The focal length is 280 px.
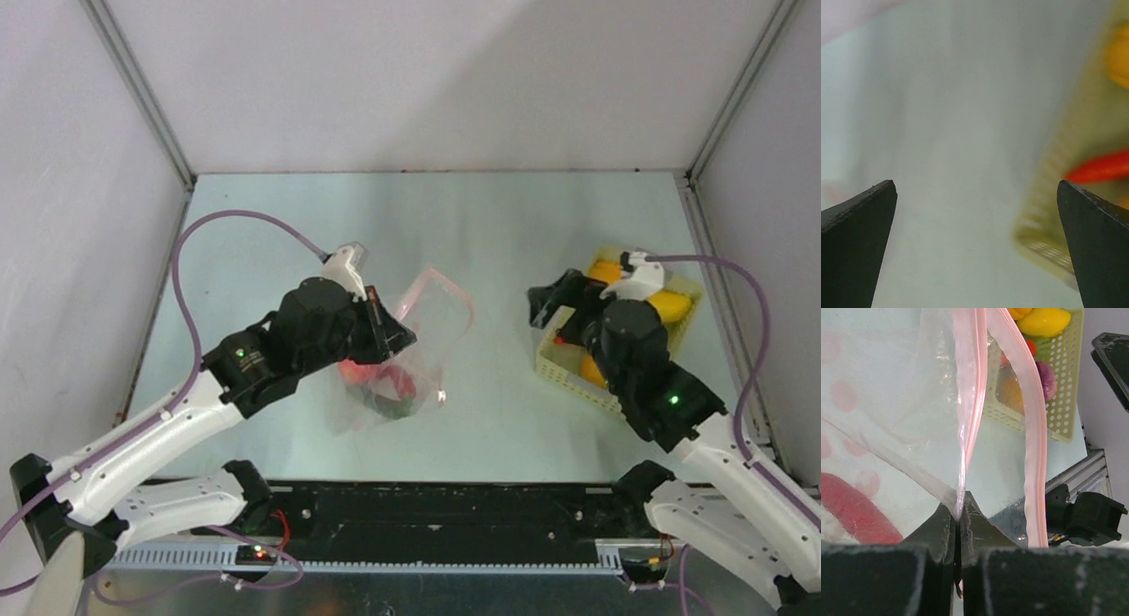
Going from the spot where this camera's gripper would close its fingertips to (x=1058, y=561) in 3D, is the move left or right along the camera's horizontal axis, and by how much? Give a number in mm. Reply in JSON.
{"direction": "right", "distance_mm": 18}

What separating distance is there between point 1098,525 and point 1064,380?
0.900 feet

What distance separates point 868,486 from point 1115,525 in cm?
38.4

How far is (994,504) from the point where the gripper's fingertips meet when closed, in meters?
0.352

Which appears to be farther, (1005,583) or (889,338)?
(889,338)

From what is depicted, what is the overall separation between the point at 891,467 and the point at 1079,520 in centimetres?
31.6

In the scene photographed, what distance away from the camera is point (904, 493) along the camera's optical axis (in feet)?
1.247

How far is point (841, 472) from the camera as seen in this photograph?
32.7cm

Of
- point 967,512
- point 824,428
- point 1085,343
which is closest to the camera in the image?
point 967,512

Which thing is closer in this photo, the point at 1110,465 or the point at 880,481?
the point at 880,481

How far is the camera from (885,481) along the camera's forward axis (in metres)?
0.362

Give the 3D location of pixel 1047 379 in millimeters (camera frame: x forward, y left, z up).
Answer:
(503, -129, 149)

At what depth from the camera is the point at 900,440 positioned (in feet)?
1.206

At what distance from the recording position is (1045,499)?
1.845ft

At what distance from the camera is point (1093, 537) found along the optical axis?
0.458 meters

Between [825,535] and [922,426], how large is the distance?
18.2cm

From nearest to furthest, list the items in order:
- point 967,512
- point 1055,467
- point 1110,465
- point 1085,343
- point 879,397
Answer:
point 967,512, point 879,397, point 1055,467, point 1085,343, point 1110,465

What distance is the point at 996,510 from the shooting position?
0.496 m

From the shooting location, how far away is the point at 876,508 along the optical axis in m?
0.353

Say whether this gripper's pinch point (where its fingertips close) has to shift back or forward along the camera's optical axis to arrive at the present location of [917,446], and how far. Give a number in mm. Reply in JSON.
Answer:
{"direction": "forward", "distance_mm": 230}

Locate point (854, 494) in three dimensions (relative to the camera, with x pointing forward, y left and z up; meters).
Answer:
(0.335, 0.149, -0.040)

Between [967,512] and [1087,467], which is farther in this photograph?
[1087,467]

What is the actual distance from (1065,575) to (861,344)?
0.387 m

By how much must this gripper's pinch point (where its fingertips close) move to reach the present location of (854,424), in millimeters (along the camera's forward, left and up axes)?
(187, 141, 66)

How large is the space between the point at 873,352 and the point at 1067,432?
0.351 m

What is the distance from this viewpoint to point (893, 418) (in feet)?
1.195

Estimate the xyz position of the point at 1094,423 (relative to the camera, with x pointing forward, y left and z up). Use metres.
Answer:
(0.749, -0.318, 0.104)
